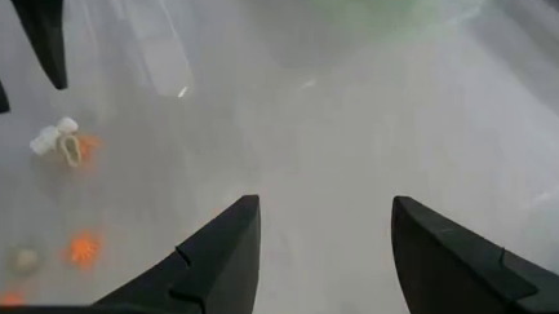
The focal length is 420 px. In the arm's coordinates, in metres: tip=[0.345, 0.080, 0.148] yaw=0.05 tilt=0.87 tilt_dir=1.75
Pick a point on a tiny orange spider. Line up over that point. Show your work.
Tiny orange spider: pixel (84, 246)
Spot straight below the gripper: (351, 309)
Gap right in the image: about -0.174 m
Gap up in the image: about 0.041 m
Image right, in the arm's axes = (cos(yaw), sin(yaw)) = (cos(0.05), sin(0.05)) = (0.999, 0.050)
Image up, in the arm's axes = (-sin(yaw), cos(yaw)) = (-0.050, 0.999)
Move = gap right * image right + gap up * image up = -0.174 * (0.999, 0.050) + 0.041 * (-0.050, 0.999) = (-0.176, 0.032) m
Goal = tip + move = (0.345, 0.080) + (-0.176, 0.032) = (0.169, 0.112) m
Distance to move = sqrt((-0.176)^2 + 0.032^2) = 0.179 m
Lined up to begin with (within 0.02 m)? 0.179 >= 0.02, so no
